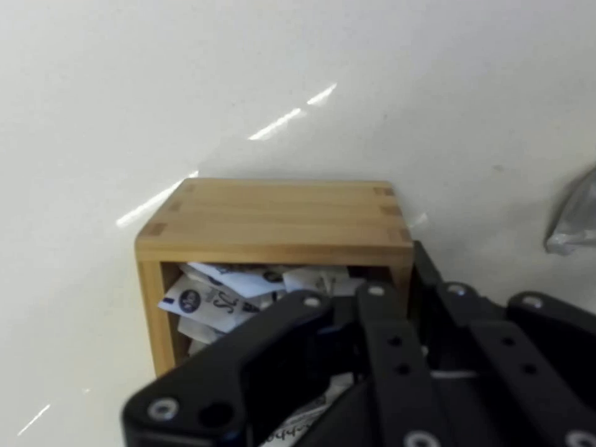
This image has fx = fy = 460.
The spot at (389, 347) lies at roughly 0.094 metres from the camera.
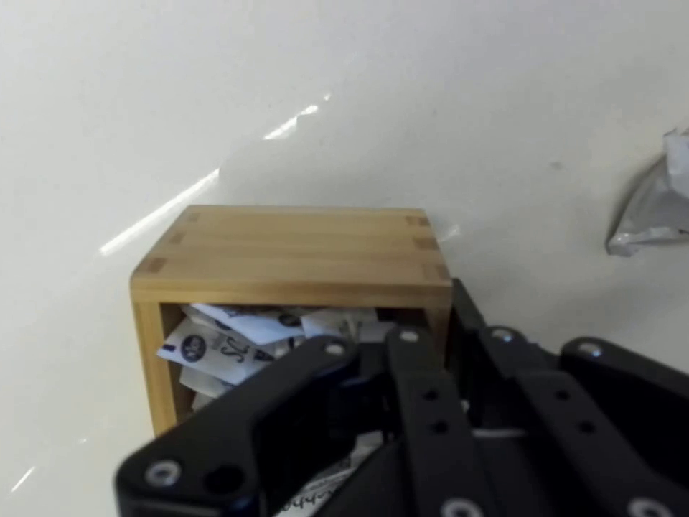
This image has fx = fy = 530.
The spot at (508, 345) lies at roughly 0.125 metres from the camera.
